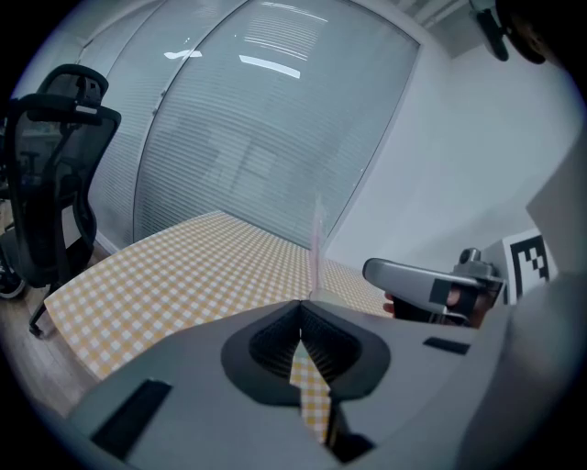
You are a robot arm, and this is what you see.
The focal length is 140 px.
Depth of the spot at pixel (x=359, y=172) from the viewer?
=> 547 millimetres
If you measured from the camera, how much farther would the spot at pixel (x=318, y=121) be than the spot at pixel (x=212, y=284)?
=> 247 millimetres
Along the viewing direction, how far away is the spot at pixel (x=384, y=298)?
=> 513 millimetres
